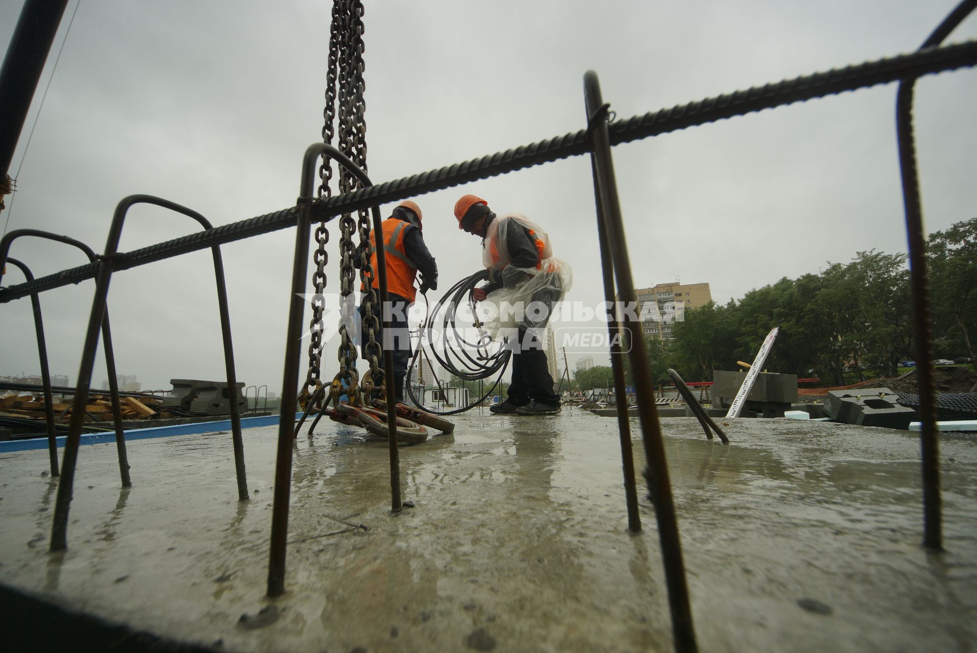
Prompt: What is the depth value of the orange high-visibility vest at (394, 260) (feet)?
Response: 12.3

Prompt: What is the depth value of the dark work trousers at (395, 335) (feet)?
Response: 12.7

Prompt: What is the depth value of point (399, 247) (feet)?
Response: 12.2

